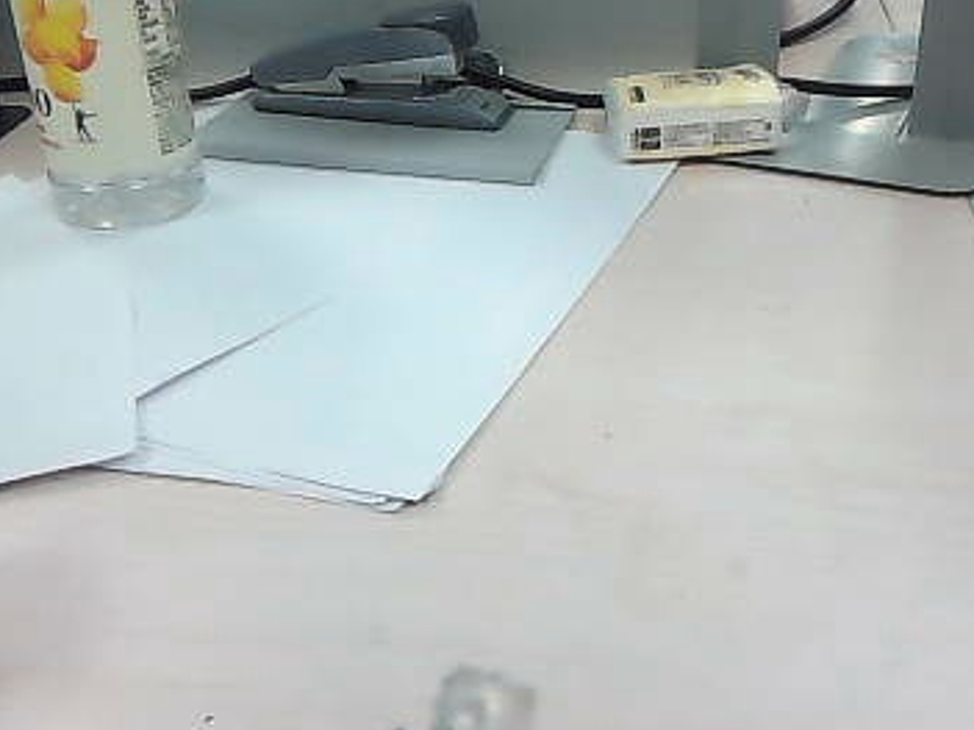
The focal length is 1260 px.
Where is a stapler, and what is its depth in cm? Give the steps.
Location: (398, 70)
Edges: (253, 66), (464, 66)
Size in the image = 464 - 253 = 211 px
Real size ≈ 11.3 cm
Distance from the camera = focal length * real size / size in the image = 1260 * 11.3 / 211 = 67.5 cm
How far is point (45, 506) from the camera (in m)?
0.377
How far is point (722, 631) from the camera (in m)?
0.326
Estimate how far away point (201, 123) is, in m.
0.656
